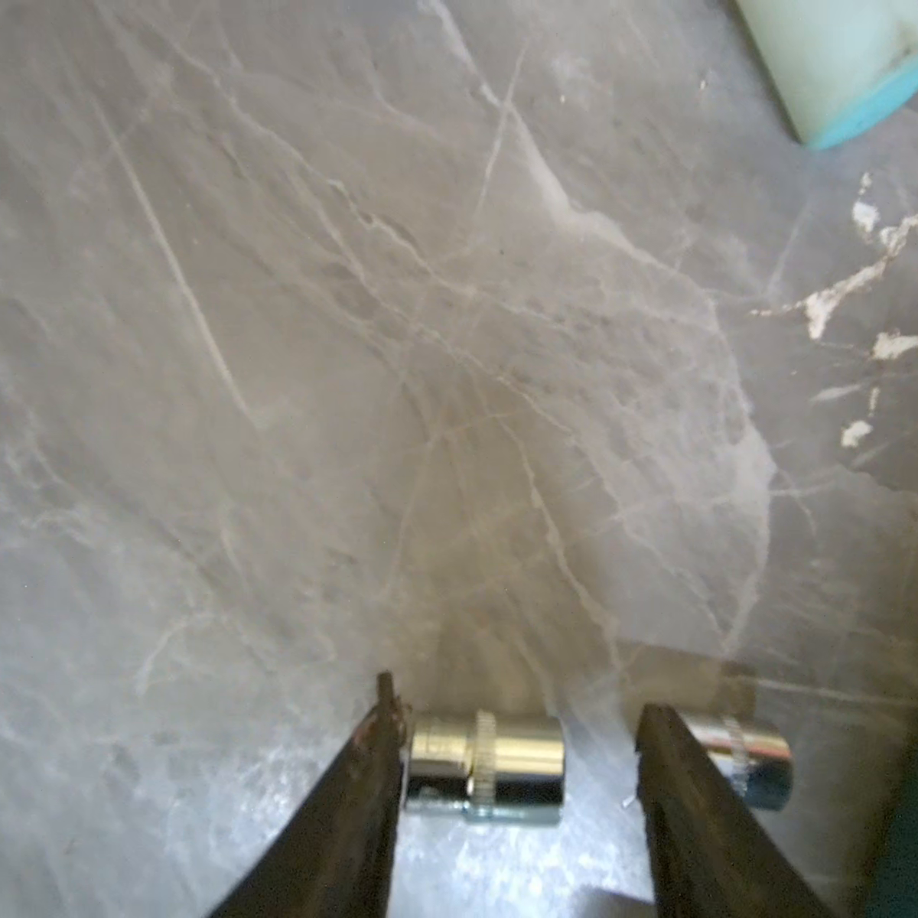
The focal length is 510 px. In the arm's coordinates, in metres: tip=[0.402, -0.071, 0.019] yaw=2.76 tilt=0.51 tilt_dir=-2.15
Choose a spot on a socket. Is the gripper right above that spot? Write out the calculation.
Socket: at (486, 766)
Where the gripper would land: (509, 716)
Gap right in the image: about -0.005 m
Gap up in the image: about -0.006 m
Image right, in the arm's axes = (cos(yaw), sin(yaw)) = (cos(2.76), sin(2.76)) = (-0.928, 0.372)
Image up, in the arm's axes = (-sin(yaw), cos(yaw)) = (-0.372, -0.928)
Move = gap right * image right + gap up * image up = -0.005 * (-0.928, 0.372) + (-0.006) * (-0.372, -0.928) = (0.007, 0.004) m
Goal = tip + move = (0.402, -0.071) + (0.007, 0.004) = (0.409, -0.067) m
Distance to move = sqrt(0.007^2 + 0.004^2) = 0.008 m
Lined up (within 0.02 m)? 0.008 < 0.02, so yes
